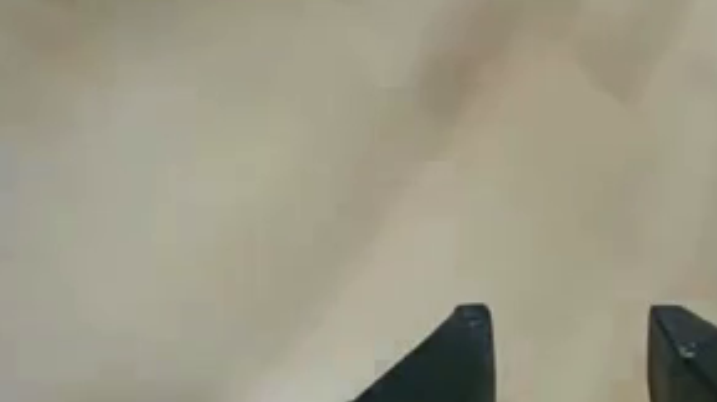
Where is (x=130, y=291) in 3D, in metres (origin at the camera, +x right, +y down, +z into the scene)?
(-0.057, 0.023, 0.220)

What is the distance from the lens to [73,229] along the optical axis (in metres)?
0.22

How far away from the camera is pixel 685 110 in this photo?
30.8cm

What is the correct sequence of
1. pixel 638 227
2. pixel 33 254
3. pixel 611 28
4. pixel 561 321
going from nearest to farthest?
pixel 33 254
pixel 561 321
pixel 638 227
pixel 611 28

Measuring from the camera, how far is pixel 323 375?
0.755 feet

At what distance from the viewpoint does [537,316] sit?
0.26m

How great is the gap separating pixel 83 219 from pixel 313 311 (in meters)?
0.07

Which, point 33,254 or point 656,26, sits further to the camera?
point 656,26

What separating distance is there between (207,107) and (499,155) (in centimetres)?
9.6

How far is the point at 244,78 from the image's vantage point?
0.807 ft

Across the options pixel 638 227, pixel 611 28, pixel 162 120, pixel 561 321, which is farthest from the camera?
pixel 611 28

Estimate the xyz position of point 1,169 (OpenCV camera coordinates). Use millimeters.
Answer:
(-87, -8, 217)

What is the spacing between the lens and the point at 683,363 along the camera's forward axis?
8.3cm

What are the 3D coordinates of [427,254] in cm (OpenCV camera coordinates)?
(2.2, 1.7, 25.1)

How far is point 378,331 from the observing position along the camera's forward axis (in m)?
0.24

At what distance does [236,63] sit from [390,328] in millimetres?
91

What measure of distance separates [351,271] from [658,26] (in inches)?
6.77

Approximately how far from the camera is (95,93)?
0.23 metres

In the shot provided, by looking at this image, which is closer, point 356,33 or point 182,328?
point 182,328

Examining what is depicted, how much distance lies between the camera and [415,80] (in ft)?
0.88

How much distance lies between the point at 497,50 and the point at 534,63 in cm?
1.5

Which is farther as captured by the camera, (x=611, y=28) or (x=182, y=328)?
(x=611, y=28)

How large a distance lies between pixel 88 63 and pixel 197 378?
9.0cm
